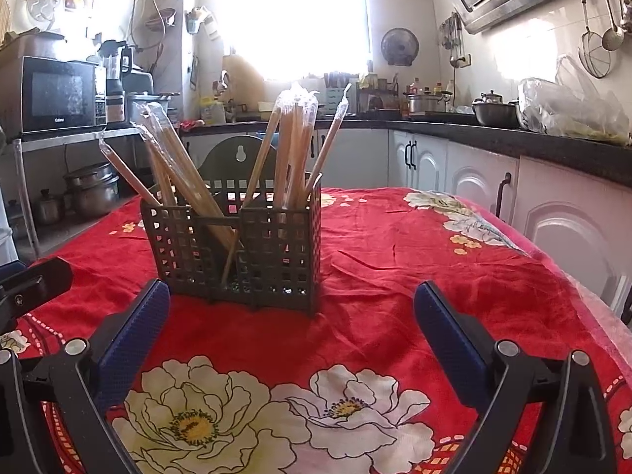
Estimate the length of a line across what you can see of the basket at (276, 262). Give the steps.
Actual size ≈ 13.2 cm
Edges: (230, 180), (230, 301)
Apparent size = 301 − 180 = 121 px
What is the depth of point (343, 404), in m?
0.17
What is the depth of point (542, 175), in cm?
40.5
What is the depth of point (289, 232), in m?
0.26
